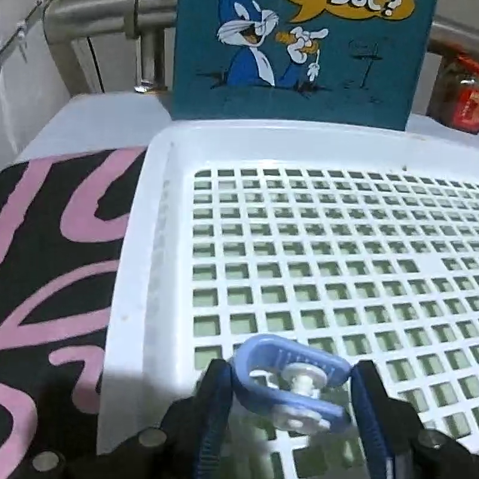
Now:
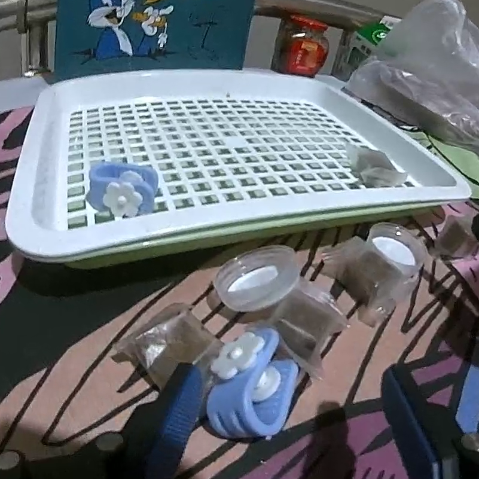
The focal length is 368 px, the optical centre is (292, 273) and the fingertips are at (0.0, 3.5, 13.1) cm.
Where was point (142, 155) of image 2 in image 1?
[299, 258]
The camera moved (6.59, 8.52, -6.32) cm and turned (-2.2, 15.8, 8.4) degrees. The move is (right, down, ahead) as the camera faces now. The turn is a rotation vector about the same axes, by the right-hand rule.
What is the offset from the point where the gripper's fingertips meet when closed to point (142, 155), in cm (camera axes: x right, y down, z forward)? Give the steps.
Same point in image 1: (299, 258)
Lens distortion: too large to triangulate
Depth by eye ≈ 23.8 cm
Right of the camera ≈ -10.7 cm
Down from the camera ≈ -8.5 cm
Offset = (right, down, depth) − fingertips = (-10.7, -8.5, 23.8) − (0.0, 3.5, 13.1) = (-10.7, -12.0, 10.7) cm
Between the fingers? no
